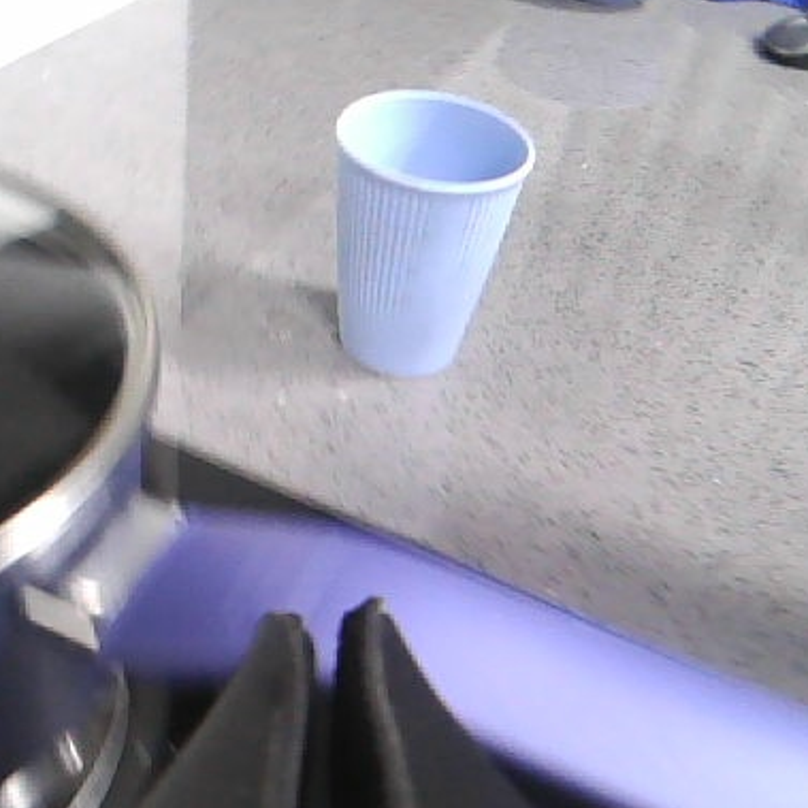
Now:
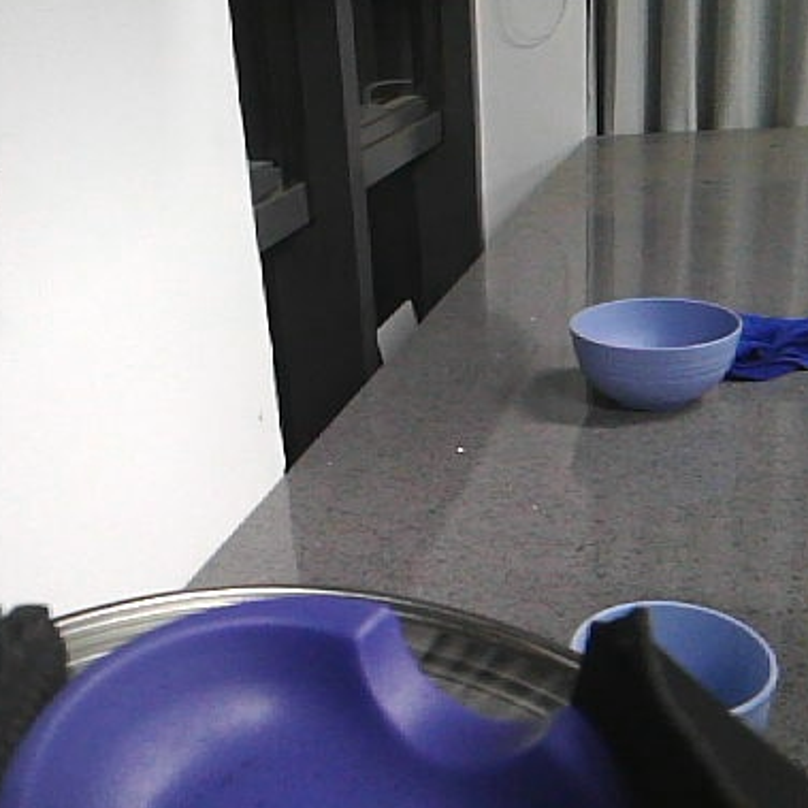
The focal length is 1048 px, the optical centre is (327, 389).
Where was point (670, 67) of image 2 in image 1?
out of view
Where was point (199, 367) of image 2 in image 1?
out of view
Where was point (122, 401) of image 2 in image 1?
out of view
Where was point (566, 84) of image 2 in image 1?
out of view
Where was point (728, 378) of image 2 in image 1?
out of view
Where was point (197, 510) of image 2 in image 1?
out of view
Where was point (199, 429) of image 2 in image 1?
out of view
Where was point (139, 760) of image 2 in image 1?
out of view
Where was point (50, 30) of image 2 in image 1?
out of view
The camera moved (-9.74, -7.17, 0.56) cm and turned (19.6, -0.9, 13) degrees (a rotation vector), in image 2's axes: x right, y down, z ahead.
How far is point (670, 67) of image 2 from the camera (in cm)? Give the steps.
In image 1: out of view, so can't triangulate
Depth by eye ~ 231.7 cm
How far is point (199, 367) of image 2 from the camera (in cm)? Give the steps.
In image 1: out of view, so can't triangulate
Depth by eye ~ 72.4 cm
